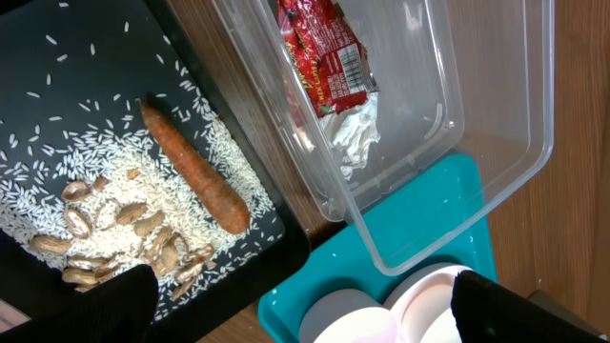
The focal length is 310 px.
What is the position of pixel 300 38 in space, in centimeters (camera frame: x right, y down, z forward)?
(-0.4, -9.5, 21.9)

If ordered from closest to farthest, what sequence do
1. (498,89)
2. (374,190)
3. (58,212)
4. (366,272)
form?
1. (58,212)
2. (498,89)
3. (374,190)
4. (366,272)

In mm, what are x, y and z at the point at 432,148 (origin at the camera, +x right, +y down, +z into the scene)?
(140, -27, 342)

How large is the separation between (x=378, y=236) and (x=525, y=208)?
0.28 metres

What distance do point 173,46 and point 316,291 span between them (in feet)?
0.93

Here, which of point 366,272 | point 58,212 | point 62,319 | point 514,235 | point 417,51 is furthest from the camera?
point 514,235

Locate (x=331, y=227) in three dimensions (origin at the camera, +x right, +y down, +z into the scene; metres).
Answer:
(0.027, 0.059, 0.334)

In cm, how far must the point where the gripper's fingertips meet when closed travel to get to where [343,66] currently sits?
17.2

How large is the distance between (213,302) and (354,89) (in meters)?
0.23

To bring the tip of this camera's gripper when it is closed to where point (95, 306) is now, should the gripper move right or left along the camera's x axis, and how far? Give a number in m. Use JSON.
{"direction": "left", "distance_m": 0.046}

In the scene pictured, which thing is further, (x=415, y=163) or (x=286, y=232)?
(x=415, y=163)

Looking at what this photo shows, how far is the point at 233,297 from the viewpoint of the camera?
292mm

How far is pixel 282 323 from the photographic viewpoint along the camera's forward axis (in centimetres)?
34.8

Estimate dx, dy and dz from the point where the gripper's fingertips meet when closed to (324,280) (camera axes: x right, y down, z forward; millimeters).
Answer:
(22, 89, 257)

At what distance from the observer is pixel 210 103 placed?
241 mm

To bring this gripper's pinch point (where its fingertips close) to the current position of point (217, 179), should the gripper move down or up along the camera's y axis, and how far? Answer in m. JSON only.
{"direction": "up", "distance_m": 0.028}

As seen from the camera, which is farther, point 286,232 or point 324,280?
point 324,280

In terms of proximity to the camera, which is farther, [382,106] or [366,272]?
[366,272]

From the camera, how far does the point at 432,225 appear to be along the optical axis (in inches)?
15.53

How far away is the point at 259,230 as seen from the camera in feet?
0.97

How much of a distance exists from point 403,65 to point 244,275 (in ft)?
0.84

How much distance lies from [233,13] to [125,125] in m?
0.11

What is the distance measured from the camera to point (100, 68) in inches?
8.09

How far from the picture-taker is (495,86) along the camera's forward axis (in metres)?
0.28

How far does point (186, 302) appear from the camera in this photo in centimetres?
29.2

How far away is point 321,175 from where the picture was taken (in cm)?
29.9

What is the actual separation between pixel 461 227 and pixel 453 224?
169mm
